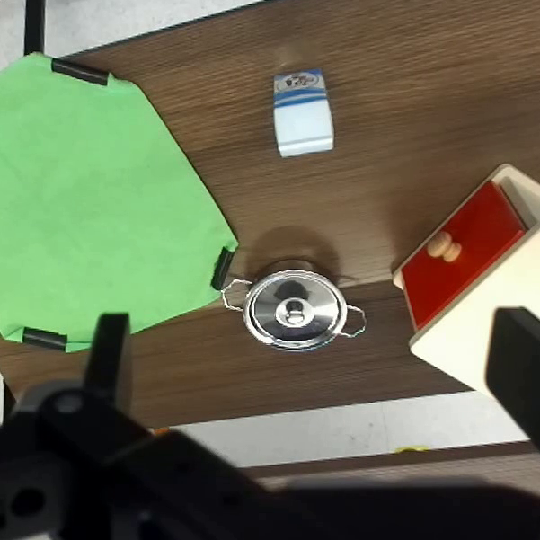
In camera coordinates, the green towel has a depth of 64.3 cm.
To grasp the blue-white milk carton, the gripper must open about 4.2 cm.
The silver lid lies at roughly 66.6 cm from the camera.
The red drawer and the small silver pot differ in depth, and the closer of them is the red drawer.
